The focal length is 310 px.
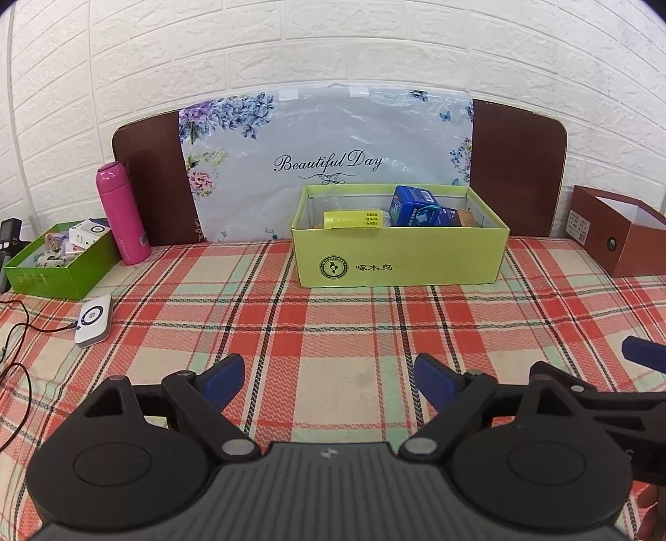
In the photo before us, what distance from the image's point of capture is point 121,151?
0.454 meters

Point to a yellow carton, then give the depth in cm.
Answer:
(352, 219), 34.5 cm

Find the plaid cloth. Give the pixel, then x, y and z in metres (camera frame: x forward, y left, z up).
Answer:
[341,329], at (0.347, -0.015, -0.054)

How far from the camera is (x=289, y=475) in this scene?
51 mm

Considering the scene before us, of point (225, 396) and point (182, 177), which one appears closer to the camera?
point (225, 396)

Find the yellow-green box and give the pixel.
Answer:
(400, 256)

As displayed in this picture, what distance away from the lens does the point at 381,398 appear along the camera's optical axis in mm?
271

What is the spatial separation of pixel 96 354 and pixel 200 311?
0.161m

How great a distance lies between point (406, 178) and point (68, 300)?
24.85 inches

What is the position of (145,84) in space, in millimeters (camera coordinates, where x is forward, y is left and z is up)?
(396, 327, 352)

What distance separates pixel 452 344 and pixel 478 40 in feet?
1.575

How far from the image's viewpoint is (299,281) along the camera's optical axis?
424 mm

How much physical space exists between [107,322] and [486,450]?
1.463ft

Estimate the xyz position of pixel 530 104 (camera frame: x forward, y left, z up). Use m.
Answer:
(0.398, -0.360, 0.316)

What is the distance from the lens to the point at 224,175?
1.564 ft

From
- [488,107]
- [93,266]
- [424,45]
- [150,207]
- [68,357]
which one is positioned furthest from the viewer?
[150,207]

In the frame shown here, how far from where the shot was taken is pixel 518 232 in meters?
0.517

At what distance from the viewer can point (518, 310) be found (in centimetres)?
35.4

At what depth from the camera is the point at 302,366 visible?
30.7cm

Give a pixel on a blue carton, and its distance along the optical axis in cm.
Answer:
[412, 206], 40.4 cm

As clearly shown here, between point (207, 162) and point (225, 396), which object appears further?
point (207, 162)
